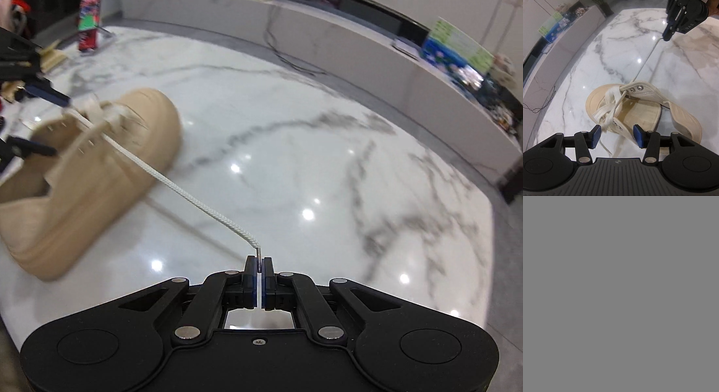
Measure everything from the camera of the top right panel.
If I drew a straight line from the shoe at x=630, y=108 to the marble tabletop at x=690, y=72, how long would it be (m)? About 0.172 m.
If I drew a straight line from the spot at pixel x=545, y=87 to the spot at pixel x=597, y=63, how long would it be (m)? About 1.141 m.
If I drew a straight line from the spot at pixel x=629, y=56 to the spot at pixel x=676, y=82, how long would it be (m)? About 0.162 m.
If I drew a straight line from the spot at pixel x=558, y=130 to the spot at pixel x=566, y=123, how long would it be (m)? About 0.045 m.
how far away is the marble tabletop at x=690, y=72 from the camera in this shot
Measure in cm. Somewhere near 22.6 cm.
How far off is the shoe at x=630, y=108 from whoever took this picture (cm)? Close to 20.0 cm.
